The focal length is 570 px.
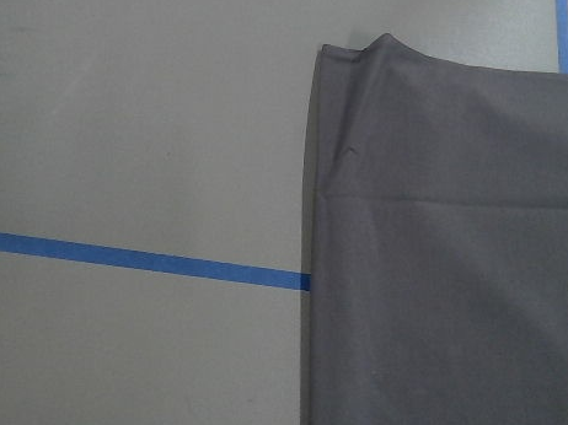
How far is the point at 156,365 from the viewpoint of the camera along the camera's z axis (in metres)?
0.310

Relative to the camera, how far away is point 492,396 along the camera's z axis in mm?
330

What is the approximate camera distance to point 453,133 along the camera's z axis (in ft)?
1.220

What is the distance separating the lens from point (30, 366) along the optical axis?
0.985ft

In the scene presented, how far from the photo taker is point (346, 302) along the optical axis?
0.330m

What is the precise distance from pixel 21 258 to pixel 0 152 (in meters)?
0.063

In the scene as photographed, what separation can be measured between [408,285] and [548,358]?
9.4 cm

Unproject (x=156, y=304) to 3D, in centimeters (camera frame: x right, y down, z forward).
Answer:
(-7.0, 5.0, 31.8)

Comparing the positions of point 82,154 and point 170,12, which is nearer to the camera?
point 82,154

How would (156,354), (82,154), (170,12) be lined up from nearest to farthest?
(156,354) → (82,154) → (170,12)

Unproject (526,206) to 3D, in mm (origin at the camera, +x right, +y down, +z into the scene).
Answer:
(156, -4, 366)

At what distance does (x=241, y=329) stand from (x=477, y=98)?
0.718 feet

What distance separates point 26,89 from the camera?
13.34 inches

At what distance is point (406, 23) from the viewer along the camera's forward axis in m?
0.391

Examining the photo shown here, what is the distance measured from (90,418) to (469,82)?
1.016 feet

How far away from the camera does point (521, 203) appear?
366 millimetres

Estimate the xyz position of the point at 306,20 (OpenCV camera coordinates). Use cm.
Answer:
(1.5, -12.9, 38.0)

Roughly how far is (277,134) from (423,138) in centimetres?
9.5

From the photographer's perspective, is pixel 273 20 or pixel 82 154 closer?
pixel 82 154

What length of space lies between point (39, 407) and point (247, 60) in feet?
0.762

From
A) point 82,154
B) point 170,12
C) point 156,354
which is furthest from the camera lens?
point 170,12

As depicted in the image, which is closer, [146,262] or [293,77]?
[146,262]

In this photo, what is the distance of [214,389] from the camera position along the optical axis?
1.019 ft
